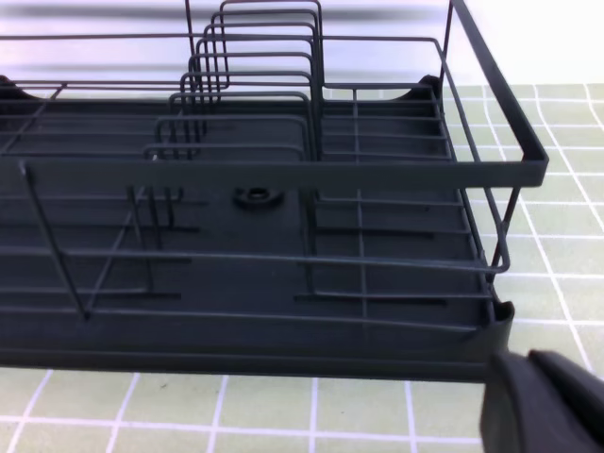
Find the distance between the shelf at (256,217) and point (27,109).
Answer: approximately 26.0 centimetres
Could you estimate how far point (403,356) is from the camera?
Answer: approximately 29.3 centimetres
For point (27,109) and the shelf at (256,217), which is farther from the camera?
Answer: point (27,109)
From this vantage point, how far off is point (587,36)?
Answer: approximately 51.2 centimetres
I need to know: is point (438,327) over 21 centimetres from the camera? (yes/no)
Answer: yes
